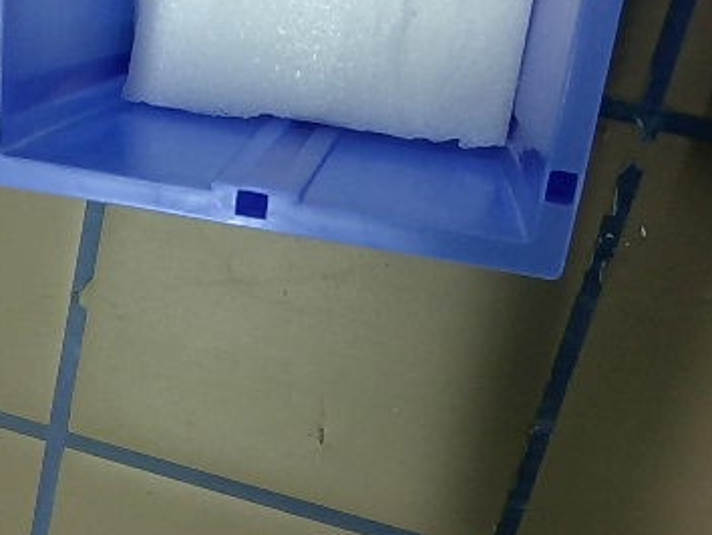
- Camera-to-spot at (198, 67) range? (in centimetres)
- Its depth is about 39.7cm.
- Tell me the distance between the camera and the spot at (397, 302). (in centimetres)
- Maybe 45.8cm.
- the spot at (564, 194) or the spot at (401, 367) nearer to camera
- It's the spot at (564, 194).
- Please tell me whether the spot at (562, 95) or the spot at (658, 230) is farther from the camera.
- The spot at (658, 230) is deeper.
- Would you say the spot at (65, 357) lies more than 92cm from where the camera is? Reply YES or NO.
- NO.
